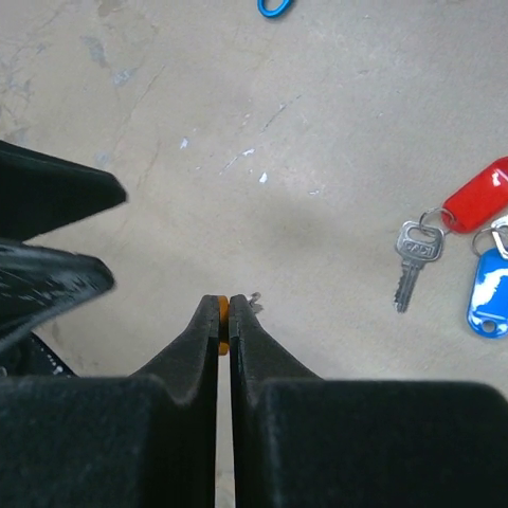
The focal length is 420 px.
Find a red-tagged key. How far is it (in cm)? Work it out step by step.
Pixel: (504, 180)
Edges: (475, 177), (500, 210)
Apparent size = √((500 - 475)² + (210 - 177)²) = 41 px
Real size ≈ 2.2 cm
Distance = focal length · real size / apparent size = 420 · 2.2 / 41 = 22.5 cm
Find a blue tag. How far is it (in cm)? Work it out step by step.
Pixel: (500, 277)
Edges: (486, 337), (504, 260)
Apparent size = √((504 - 486)² + (337 - 260)²) = 79 px
Real size ≈ 4.2 cm
Distance = focal length · real size / apparent size = 420 · 4.2 / 79 = 22.3 cm
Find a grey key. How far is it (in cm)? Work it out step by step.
Pixel: (419, 243)
Edges: (402, 312), (424, 226)
Apparent size = √((424 - 402)² + (312 - 226)²) = 89 px
Real size ≈ 5.1 cm
Distance = focal length · real size / apparent size = 420 · 5.1 / 89 = 24.1 cm
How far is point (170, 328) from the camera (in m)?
0.322
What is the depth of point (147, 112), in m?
0.327
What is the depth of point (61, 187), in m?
0.153
